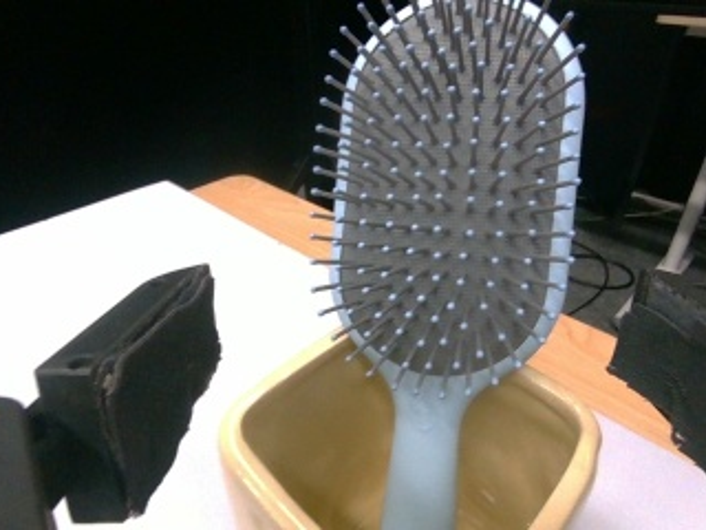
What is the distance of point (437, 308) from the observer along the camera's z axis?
0.130 metres

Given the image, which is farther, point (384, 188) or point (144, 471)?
point (384, 188)

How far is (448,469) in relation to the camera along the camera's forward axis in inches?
5.73

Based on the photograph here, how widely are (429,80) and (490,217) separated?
0.123 feet

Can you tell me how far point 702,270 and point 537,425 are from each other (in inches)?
65.94

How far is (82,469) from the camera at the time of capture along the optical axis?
6.5 centimetres

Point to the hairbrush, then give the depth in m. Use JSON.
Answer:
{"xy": [448, 208], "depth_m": 0.124}

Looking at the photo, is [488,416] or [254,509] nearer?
[254,509]

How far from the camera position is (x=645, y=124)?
4.112 ft

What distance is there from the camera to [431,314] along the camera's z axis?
131mm

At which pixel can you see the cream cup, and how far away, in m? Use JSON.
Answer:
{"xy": [268, 440], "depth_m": 0.146}

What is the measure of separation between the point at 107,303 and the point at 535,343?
12.57 inches

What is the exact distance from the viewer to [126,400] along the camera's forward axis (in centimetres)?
6.5

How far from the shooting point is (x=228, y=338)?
0.319 metres

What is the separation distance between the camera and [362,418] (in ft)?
0.603

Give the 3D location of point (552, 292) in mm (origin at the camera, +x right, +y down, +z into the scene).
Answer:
(53, 7, 126)

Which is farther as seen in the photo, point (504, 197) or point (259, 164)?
point (259, 164)

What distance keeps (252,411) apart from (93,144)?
1049 millimetres

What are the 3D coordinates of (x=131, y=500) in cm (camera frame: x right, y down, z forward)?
(-3.0, 3.2, 6.7)
